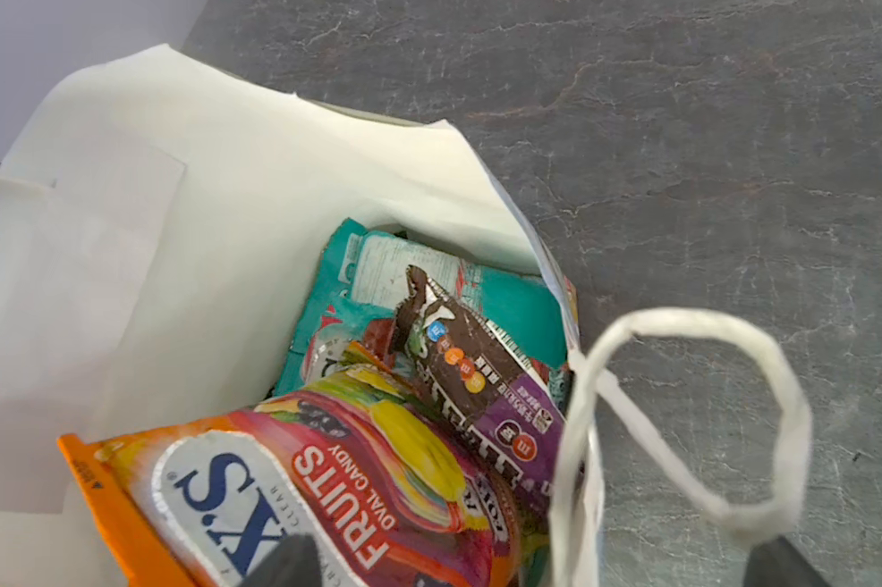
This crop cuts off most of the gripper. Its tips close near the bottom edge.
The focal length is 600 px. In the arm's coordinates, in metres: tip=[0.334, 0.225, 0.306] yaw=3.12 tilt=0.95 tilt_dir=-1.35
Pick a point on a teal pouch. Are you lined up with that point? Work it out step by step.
Teal pouch: at (378, 276)
Going straight down, the gripper lands at: (689, 551)
Gap right in the picture ≈ -0.126 m
Gap up in the picture ≈ 0.114 m
Picture right, in the arm's axes = (cos(yaw), sin(yaw)) = (cos(3.12), sin(3.12)) = (-1.000, 0.022)
Picture up, in the arm's axes = (-sin(yaw), cos(yaw)) = (-0.022, -1.000)
Move = gap right × picture right + gap up × picture up = -0.126 × (-1.000, 0.022) + 0.114 × (-0.022, -1.000) = (0.123, -0.117) m
Target = tip + move = (0.334, 0.225) + (0.123, -0.117) = (0.457, 0.108) m
Distance to move = √(0.123² + (-0.117)²) = 0.170 m
Lined up (within 0.02 m)? 0.170 ≥ 0.02, so no
